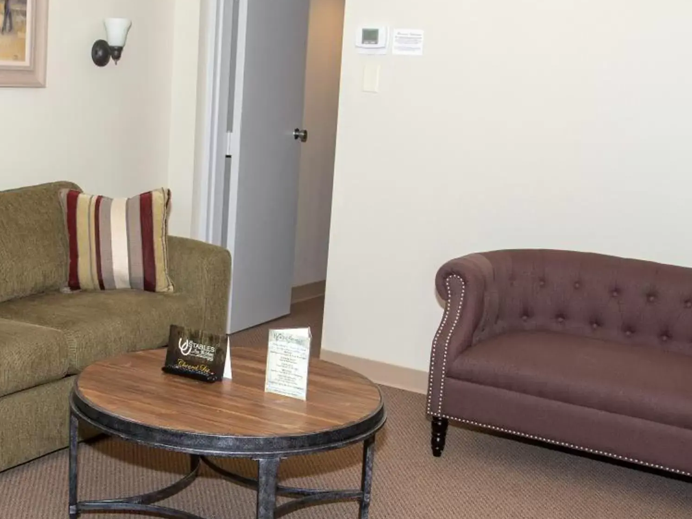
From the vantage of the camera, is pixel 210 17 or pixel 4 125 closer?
pixel 4 125

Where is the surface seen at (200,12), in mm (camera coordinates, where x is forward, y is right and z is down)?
(5344, -747, -1262)

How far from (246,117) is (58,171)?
111 cm

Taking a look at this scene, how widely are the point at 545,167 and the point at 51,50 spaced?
2251mm

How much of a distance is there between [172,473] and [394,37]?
89.6 inches

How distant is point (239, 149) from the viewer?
5.49 m

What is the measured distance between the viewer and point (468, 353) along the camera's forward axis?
3.87 m

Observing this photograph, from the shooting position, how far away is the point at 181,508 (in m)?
3.35

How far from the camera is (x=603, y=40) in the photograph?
14.3ft

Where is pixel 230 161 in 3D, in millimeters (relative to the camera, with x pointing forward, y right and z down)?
(5531, -616, -517)

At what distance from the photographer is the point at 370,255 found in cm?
497

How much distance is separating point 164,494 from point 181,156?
2605mm

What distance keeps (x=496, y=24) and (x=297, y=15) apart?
5.27 feet

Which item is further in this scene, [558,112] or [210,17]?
[210,17]

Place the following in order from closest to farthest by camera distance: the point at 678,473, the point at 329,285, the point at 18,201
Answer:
the point at 678,473 → the point at 18,201 → the point at 329,285

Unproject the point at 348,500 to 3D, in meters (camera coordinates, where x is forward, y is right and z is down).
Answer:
(3.34, 0.01, 0.78)

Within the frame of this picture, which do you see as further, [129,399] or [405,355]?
[405,355]

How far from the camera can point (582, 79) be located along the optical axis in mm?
4405

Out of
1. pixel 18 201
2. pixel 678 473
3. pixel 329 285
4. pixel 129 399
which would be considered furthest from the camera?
pixel 329 285

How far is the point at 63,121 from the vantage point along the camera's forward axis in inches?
189

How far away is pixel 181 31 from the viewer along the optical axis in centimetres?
541

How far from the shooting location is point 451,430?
432cm

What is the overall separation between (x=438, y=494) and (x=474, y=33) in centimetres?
208
